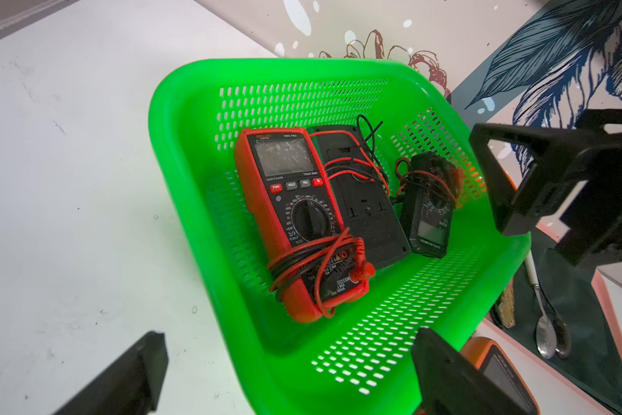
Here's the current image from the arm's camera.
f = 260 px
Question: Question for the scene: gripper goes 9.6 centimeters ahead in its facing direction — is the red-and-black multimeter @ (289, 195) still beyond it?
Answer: yep

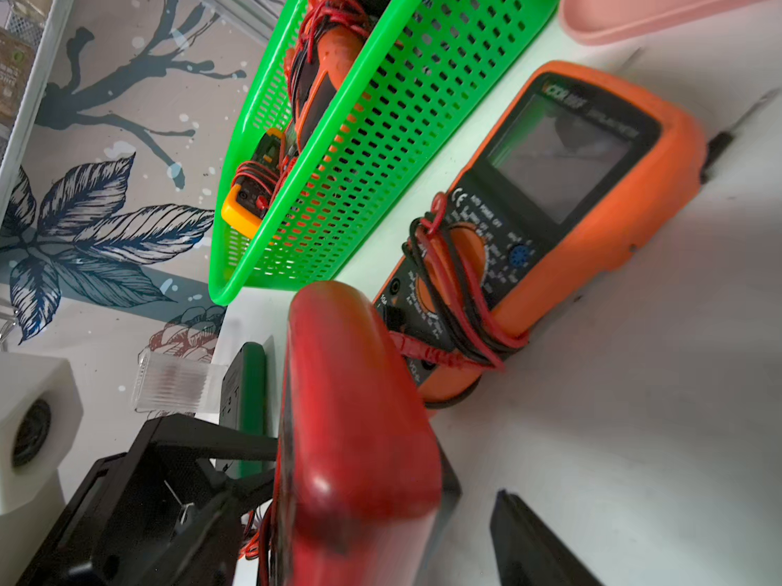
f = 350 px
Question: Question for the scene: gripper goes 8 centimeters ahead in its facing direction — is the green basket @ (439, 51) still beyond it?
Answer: yep

